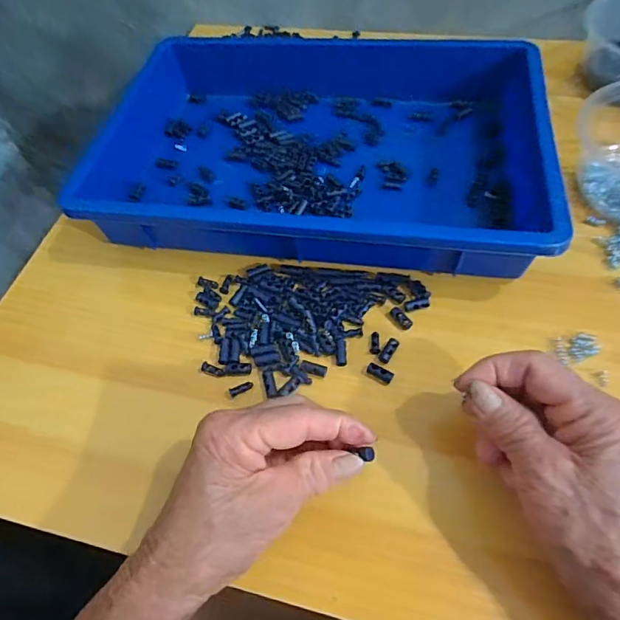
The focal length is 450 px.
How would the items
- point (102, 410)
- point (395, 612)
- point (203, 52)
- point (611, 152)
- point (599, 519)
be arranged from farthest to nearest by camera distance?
1. point (203, 52)
2. point (611, 152)
3. point (102, 410)
4. point (395, 612)
5. point (599, 519)

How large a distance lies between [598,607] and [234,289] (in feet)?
0.936

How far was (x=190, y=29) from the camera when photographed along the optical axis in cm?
59.4

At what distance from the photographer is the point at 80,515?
0.280 m

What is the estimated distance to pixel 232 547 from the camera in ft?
0.691

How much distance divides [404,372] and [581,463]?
125mm

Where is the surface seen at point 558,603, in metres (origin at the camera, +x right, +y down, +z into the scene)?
(0.127, 0.150, 0.230)

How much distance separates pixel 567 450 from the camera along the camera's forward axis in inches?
8.52

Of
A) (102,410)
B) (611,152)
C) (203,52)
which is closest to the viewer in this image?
(102,410)

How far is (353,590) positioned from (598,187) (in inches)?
14.08

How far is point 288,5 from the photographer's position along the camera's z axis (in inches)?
21.92

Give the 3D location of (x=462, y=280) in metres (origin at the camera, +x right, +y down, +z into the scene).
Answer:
(0.117, -0.023, 0.345)

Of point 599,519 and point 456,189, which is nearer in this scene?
point 599,519

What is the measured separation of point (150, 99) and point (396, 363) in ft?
1.148

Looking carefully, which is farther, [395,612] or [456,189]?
[456,189]

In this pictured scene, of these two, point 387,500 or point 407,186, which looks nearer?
point 387,500

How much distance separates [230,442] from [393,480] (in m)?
0.113

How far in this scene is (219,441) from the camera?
0.725ft

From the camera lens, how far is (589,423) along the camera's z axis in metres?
0.212

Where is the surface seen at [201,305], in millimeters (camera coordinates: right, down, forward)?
(-85, -3, 352)

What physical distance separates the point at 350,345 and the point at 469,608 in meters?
0.169

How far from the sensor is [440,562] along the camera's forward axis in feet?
0.825

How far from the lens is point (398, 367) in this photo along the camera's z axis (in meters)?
0.315
